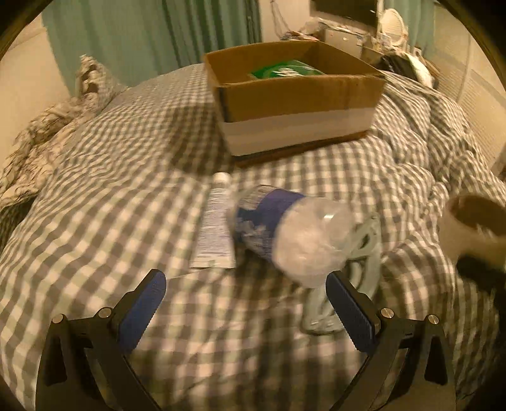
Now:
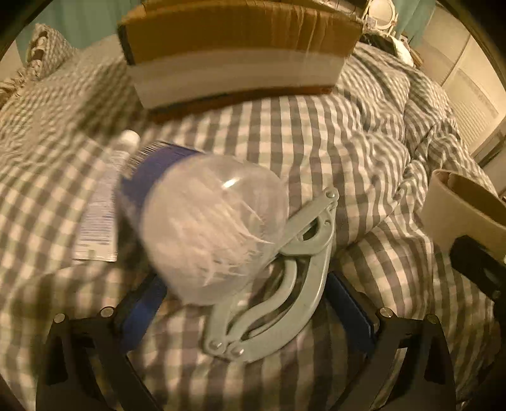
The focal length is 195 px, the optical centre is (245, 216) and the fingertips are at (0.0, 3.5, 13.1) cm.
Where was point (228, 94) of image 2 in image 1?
[295, 146]
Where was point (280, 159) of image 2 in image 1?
[338, 196]
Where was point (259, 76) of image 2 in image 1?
[317, 132]
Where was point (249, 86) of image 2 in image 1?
[310, 139]
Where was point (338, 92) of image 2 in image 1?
[373, 133]
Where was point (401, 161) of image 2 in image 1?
[425, 186]
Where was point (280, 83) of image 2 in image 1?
[331, 135]
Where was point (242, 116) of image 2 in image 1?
[307, 164]
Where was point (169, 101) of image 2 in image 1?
[254, 152]
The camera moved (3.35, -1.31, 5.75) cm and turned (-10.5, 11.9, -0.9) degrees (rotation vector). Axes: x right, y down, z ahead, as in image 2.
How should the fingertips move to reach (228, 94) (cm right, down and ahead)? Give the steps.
Same point in image 1: (295, 146)
Lens distortion: too large to triangulate
Depth by eye ≈ 15.5 cm
Right of the camera ≈ -1.6 cm
Down from the camera ≈ -11.4 cm
From the fingertips = (right, down, depth) − fingertips = (-1.6, -11.4, 15.5) − (0.0, 3.5, 13.1) = (-1.6, -14.9, 2.4) cm
Between the fingers? no
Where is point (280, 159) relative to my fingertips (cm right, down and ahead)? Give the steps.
Same point in image 1: (338, 196)
Lens distortion: too large to triangulate
Depth by eye ≈ 14.6 cm
Right of the camera ≈ 2.7 cm
Down from the camera ≈ -4.4 cm
From the fingertips = (right, down, depth) − fingertips = (2.7, -4.4, 14.6) − (0.0, 3.5, 13.1) = (2.7, -7.9, 1.5) cm
Between the fingers? no
